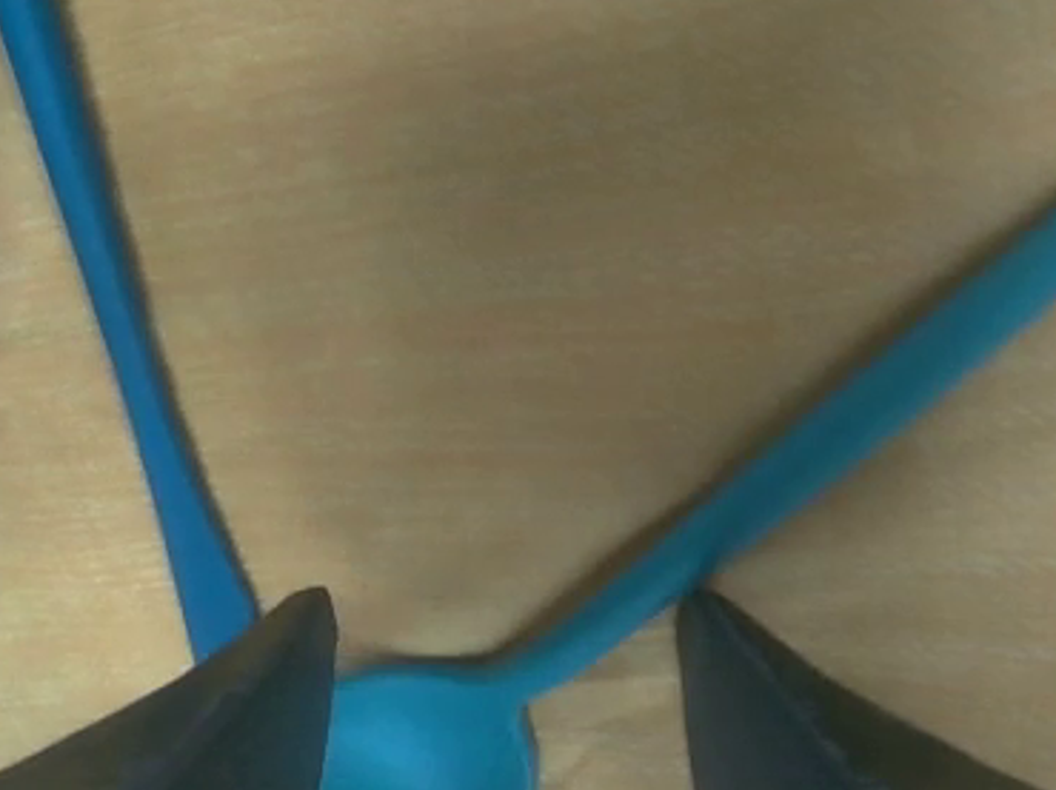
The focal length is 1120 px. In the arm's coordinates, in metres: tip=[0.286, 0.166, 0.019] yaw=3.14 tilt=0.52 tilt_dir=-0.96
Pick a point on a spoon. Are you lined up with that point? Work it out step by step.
Spoon: at (432, 757)
Going straight down, the gripper lands at: (511, 584)
Gap right in the picture ≈ -0.013 m
Gap up in the picture ≈ -0.033 m
Picture right, in the arm's axes = (cos(yaw), sin(yaw)) = (cos(3.14), sin(3.14)) = (-1.000, 0.002)
Picture up, in the arm's axes = (-sin(yaw), cos(yaw)) = (-0.002, -1.000)
Move = gap right × picture right + gap up × picture up = -0.013 × (-1.000, 0.002) + (-0.033) × (-0.002, -1.000) = (0.013, 0.033) m
Target = tip + move = (0.286, 0.166) + (0.013, 0.033) = (0.299, 0.199) m
Length of the move = √(0.013² + 0.033²) = 0.035 m
Lined up (within 0.02 m)? 0.035 ≥ 0.02, so no
